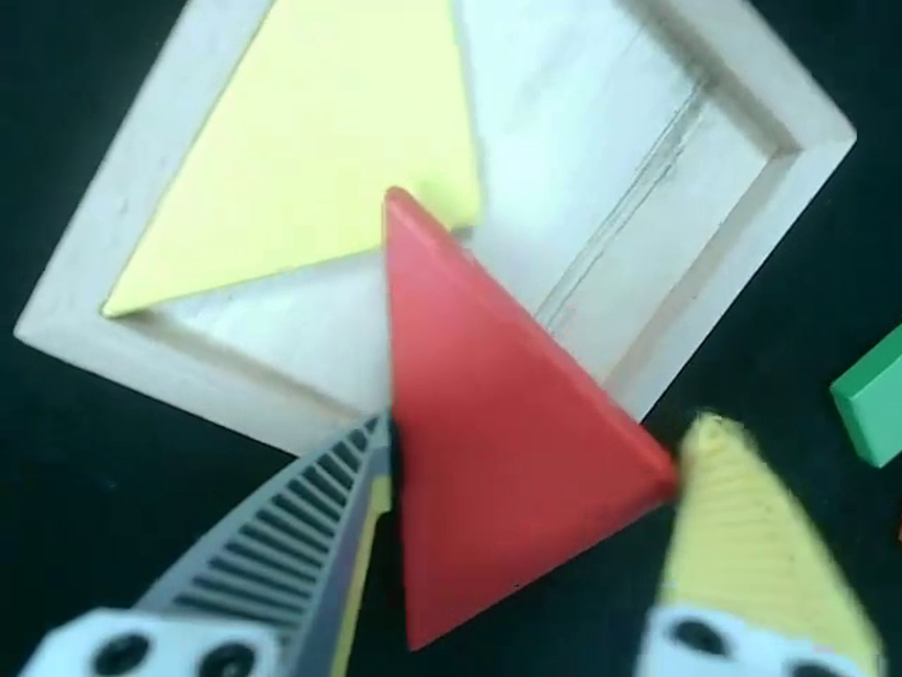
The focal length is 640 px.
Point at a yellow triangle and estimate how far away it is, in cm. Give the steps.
Location: (343, 105)
Endpoints: (248, 50), (304, 264)
Span in the image = √((304 − 248)² + (264 − 50)²) = 221 px
Actual span ≈ 3.6 cm
Depth = focal length × actual span ÷ span in the image = 640 × 3.6 ÷ 221 = 10.4 cm
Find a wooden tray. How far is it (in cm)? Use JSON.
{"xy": [656, 137], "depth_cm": 13.5}
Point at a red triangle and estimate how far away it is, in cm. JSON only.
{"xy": [527, 466], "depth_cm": 11.9}
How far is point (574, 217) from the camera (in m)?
0.137
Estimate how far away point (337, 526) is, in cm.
9.5
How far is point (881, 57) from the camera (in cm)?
15.0
